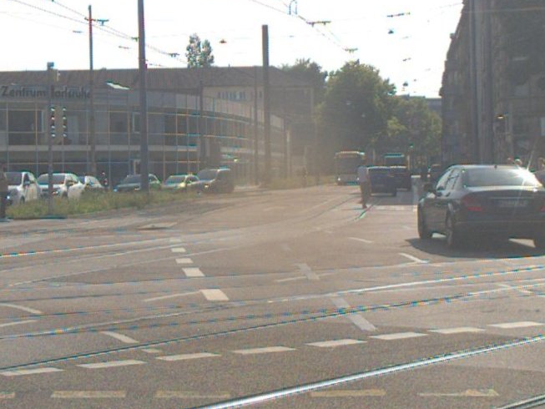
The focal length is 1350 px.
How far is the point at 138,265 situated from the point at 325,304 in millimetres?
7735

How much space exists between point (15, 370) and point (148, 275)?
30.9ft

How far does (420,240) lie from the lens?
2605cm

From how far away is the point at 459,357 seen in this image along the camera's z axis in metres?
10.6

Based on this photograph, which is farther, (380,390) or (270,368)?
(270,368)

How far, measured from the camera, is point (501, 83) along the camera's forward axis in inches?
3031

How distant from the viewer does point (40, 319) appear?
45.3ft

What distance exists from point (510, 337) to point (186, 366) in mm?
3159

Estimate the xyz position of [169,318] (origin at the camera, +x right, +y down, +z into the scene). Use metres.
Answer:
(-1.06, 1.10, 13.70)

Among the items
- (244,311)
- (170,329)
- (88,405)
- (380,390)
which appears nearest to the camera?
(88,405)

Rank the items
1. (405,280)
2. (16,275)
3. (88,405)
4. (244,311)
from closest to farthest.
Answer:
(88,405), (244,311), (405,280), (16,275)

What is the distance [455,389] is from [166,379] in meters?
2.00

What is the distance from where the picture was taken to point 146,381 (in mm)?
9431

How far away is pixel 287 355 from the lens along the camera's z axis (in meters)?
10.8

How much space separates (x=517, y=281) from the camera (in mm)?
17610

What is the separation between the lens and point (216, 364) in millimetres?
10308

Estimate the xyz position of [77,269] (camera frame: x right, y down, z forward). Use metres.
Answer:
(-3.05, 0.97, 20.91)

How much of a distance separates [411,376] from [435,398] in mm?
1056

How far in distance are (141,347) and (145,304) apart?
12.6 ft

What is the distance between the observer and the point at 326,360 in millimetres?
10598

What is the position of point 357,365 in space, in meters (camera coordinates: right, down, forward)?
(0.63, 1.15, 10.26)

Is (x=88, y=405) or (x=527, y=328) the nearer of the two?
(x=88, y=405)
